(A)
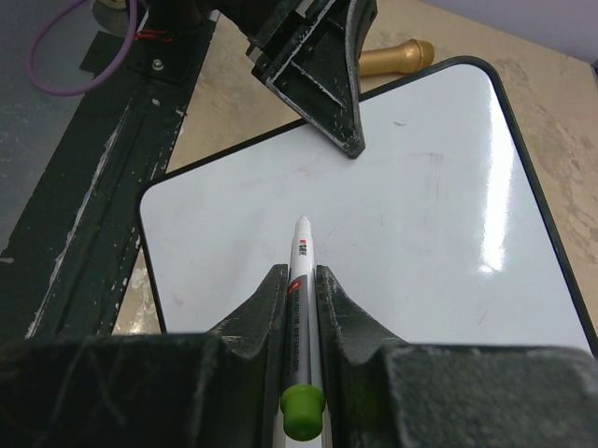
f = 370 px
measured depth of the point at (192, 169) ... 29.8 centimetres
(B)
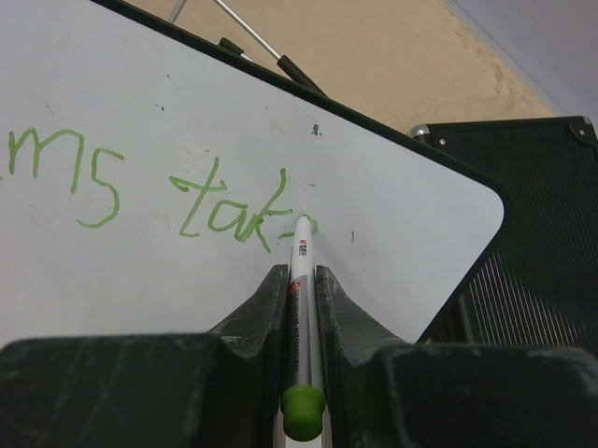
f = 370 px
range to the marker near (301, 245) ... 15.7 centimetres
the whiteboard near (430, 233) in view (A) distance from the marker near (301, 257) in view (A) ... 12.8 centimetres
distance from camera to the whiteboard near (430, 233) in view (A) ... 24.1 centimetres
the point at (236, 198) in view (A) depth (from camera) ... 28.4 centimetres
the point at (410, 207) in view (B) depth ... 20.4 centimetres
